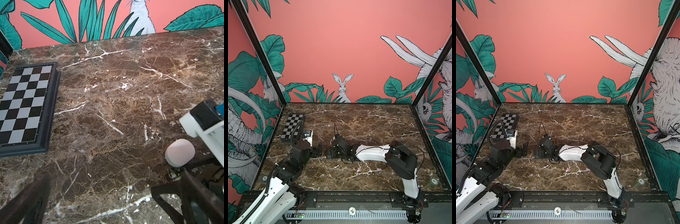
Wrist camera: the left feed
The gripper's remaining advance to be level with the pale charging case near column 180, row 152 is 5 inches.
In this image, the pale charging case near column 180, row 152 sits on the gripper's right.
